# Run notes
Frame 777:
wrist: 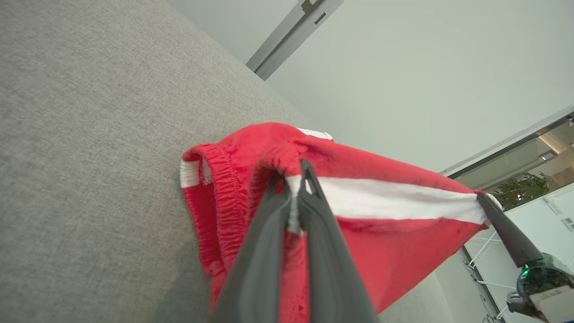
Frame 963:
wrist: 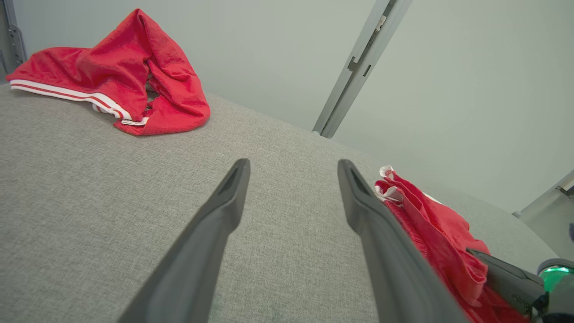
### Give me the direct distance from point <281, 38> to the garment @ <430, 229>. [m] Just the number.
0.576

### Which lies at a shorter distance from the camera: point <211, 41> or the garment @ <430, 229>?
garment @ <430, 229>

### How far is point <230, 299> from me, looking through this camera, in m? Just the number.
0.160

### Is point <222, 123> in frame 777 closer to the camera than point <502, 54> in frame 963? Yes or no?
yes

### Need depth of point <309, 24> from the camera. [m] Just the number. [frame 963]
0.580

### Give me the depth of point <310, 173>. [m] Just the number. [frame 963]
0.310

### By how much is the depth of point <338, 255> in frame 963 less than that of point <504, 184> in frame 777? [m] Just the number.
2.718

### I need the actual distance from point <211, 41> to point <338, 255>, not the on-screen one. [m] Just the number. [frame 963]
0.637

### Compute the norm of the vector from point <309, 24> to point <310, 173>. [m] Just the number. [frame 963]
0.465

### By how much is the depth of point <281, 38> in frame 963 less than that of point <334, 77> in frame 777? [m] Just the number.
0.091

